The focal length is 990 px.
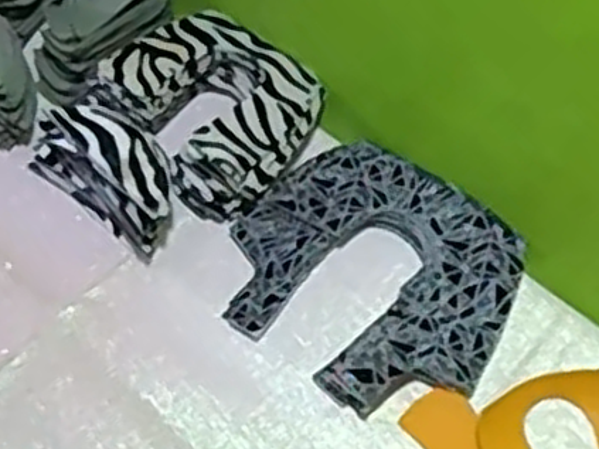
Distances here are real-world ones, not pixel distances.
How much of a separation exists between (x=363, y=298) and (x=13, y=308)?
0.824 ft

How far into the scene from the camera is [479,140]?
0.744m

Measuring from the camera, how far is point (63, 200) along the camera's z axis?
0.752 m

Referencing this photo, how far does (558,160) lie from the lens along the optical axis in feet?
2.329

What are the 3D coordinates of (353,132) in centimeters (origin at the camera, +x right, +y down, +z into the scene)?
(4.2, -7.6, 81.7)

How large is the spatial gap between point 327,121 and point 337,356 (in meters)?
0.214

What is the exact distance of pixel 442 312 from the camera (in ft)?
2.355

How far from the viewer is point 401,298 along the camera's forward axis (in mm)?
725

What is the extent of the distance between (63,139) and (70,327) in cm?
13.9

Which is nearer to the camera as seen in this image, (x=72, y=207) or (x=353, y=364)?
(x=353, y=364)

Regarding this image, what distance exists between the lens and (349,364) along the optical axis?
68.7 centimetres

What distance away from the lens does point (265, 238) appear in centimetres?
75.0

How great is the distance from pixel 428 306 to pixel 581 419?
0.123m

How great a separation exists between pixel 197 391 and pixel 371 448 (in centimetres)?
12.1

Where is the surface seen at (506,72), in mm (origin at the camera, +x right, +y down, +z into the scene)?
(139, -105, 696)

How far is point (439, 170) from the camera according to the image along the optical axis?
77.5cm

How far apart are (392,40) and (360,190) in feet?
0.380

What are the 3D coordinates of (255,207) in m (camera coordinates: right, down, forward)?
(-0.035, -0.013, 0.756)

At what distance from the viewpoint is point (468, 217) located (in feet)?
2.489

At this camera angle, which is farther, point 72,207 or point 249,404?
point 72,207

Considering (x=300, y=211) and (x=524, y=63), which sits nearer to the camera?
(x=524, y=63)
